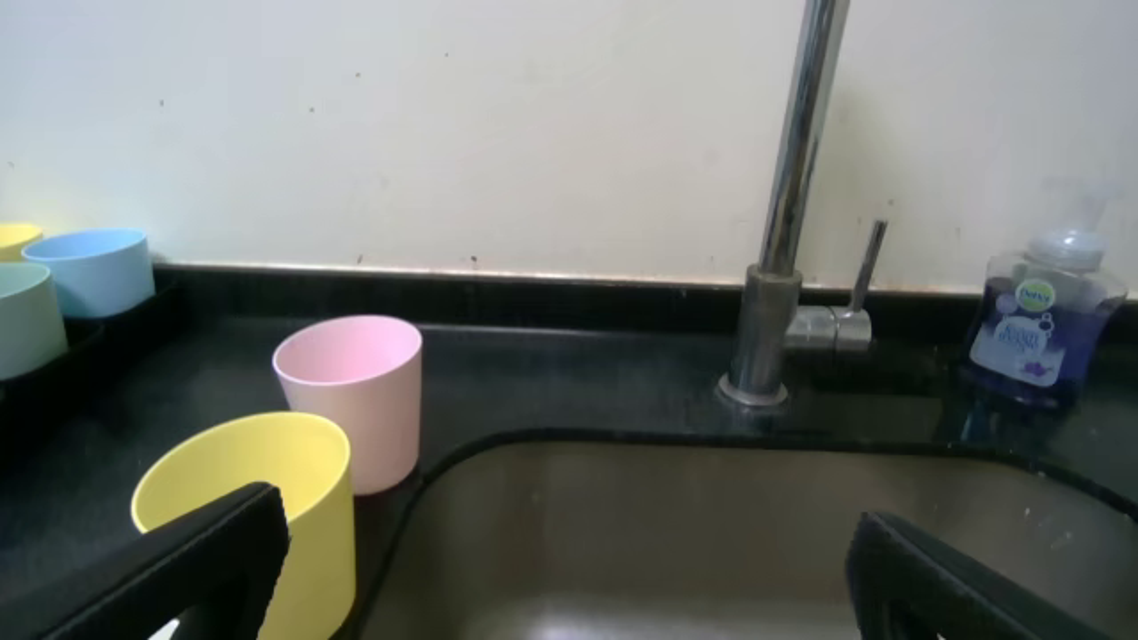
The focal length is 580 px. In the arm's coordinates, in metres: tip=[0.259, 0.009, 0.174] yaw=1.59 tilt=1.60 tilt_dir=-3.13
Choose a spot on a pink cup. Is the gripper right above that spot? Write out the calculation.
Pink cup: pixel (351, 395)
Where the gripper would land: below the picture
Offset right in the picture ≈ -0.112 m
Offset up in the picture ≈ 0.170 m
Picture right, in the arm's axes = (cos(yaw), sin(yaw)) = (cos(1.59), sin(1.59)) = (-0.019, 1.000)
Picture up, in the arm's axes = (-sin(yaw), cos(yaw)) = (-1.000, -0.019)
Move = offset right × picture right + offset up × picture up = -0.112 × (-0.019, 1.000) + 0.170 × (-1.000, -0.019) = (-0.168, -0.115) m
Target = tip + move = (0.259, 0.009) + (-0.168, -0.115) = (0.091, -0.106) m
Length of the move = √((-0.168)² + (-0.115)²) = 0.204 m
Lined up (within 0.02 m)? 0.204 ≥ 0.02, so no
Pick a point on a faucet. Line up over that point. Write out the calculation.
Faucet: pixel (792, 196)
Where the gripper would land: below the picture
Offset right in the picture ≈ 0.137 m
Offset up in the picture ≈ 0.293 m
Picture right, in the arm's axes = (cos(yaw), sin(yaw)) = (cos(1.59), sin(1.59)) = (-0.019, 1.000)
Picture up, in the arm's axes = (-sin(yaw), cos(yaw)) = (-1.000, -0.019)
Move = offset right × picture right + offset up × picture up = 0.137 × (-0.019, 1.000) + 0.293 × (-1.000, -0.019) = (-0.296, 0.131) m
Target = tip + move = (0.259, 0.009) + (-0.296, 0.131) = (-0.037, 0.140) m
Length of the move = √((-0.296)² + 0.131²) = 0.324 m
Lined up before the move (within 0.02 m)? 0.324 ≥ 0.02, so no
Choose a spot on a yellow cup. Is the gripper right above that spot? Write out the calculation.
Yellow cup: pixel (319, 555)
Where the gripper would land: below the picture
Offset right in the picture ≈ -0.099 m
Offset up in the picture ≈ 0.088 m
Picture right, in the arm's axes = (cos(yaw), sin(yaw)) = (cos(1.59), sin(1.59)) = (-0.019, 1.000)
Picture up, in the arm's axes = (-sin(yaw), cos(yaw)) = (-1.000, -0.019)
Move = offset right × picture right + offset up × picture up = -0.099 × (-0.019, 1.000) + 0.088 × (-1.000, -0.019) = (-0.086, -0.101) m
Target = tip + move = (0.259, 0.009) + (-0.086, -0.101) = (0.173, -0.092) m
Length of the move = √((-0.086)² + (-0.101)²) = 0.133 m
Lined up (within 0.02 m)? 0.133 ≥ 0.02, so no
